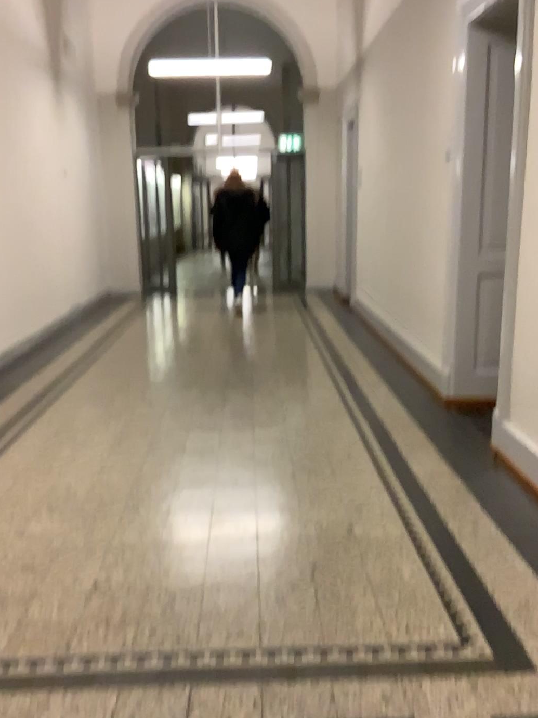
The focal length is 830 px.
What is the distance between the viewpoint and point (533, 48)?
3803 millimetres

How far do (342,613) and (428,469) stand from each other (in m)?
1.55

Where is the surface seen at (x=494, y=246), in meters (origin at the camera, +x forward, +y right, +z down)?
(4.80, 1.30, -0.64)

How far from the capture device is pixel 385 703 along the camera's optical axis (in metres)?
2.21

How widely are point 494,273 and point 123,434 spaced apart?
2.38 m

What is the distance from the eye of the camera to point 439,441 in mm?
4574

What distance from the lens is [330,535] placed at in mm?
3362

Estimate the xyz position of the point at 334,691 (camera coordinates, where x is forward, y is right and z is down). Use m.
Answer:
(2.27, 0.18, 0.92)

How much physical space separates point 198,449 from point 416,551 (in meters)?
1.73

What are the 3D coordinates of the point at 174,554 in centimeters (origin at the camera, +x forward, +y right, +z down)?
(320, -37, 76)

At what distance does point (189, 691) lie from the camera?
228 cm

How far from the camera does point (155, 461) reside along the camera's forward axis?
4424 mm

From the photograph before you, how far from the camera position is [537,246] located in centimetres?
378

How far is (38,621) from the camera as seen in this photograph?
8.86ft

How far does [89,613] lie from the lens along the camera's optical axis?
2.74 meters
